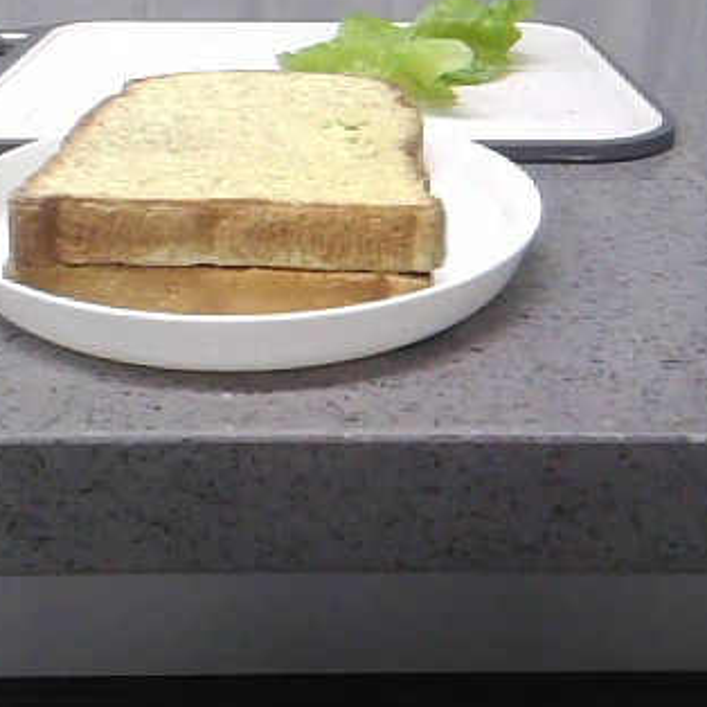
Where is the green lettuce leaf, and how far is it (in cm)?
(469, 39), 53.4 cm
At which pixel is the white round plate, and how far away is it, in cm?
(485, 206), 37.5 cm
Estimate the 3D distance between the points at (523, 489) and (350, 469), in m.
0.042
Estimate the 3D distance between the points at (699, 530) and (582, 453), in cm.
3.8
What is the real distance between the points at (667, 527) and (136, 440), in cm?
13.0
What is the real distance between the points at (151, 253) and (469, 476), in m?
0.100
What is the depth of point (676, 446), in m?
0.261
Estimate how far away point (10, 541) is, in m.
0.270
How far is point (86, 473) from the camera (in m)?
0.262
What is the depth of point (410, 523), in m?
0.268
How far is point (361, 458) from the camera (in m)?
0.261
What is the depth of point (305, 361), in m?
0.276
